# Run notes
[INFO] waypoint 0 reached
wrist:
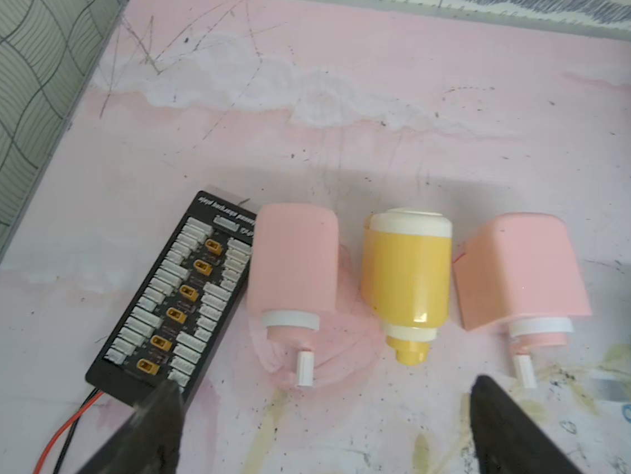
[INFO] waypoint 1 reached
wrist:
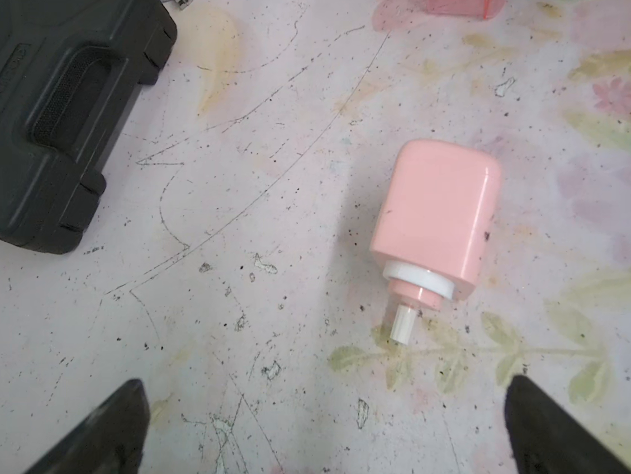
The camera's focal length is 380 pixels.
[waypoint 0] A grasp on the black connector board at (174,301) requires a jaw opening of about 7 centimeters.
